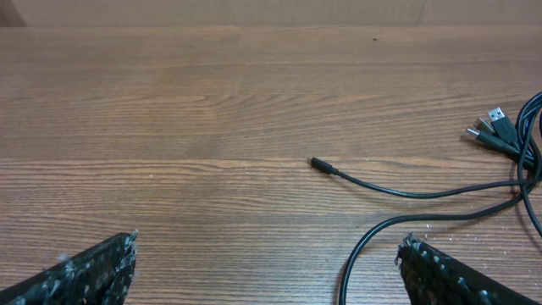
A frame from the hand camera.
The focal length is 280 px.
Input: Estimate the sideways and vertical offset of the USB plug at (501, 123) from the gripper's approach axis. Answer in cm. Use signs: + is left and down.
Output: (-25.6, 3.1)
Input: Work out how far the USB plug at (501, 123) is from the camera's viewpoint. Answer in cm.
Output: 30.3
